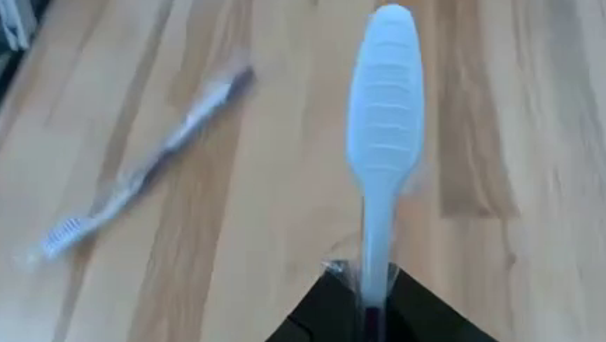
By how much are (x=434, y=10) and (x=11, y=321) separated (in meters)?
0.34

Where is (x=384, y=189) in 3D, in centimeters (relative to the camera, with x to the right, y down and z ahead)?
(1.5, 0.4, 8.3)

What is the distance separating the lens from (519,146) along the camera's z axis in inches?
9.86

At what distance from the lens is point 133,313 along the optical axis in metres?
0.27

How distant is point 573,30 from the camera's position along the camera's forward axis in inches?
10.97

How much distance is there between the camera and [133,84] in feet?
1.21

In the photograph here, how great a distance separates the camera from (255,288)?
253 millimetres

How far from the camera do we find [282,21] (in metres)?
0.35

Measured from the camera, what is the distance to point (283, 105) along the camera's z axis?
1.028 ft

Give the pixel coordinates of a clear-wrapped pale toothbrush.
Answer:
[384,90]

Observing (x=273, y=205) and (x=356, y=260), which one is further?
(x=273, y=205)

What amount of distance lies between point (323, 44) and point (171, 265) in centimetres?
18.4

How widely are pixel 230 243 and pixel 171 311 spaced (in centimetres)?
5.1

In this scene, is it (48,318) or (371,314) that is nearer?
(371,314)

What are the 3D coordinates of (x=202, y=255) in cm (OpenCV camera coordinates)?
(-6.0, 5.1, 27.3)

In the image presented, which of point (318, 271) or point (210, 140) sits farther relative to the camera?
point (210, 140)

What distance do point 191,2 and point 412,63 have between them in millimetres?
358

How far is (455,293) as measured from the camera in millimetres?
221
